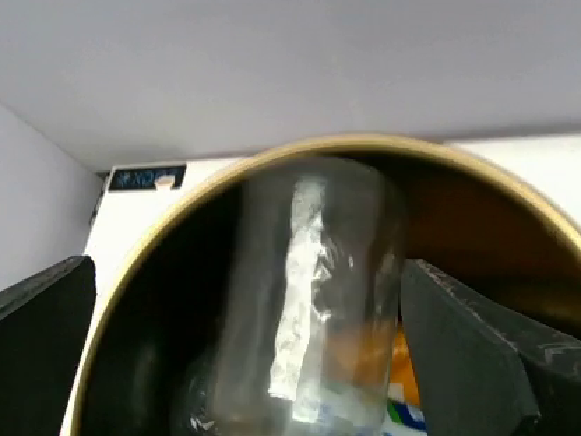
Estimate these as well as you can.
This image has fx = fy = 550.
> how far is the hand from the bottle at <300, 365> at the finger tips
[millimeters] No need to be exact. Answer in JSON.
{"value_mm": 92}
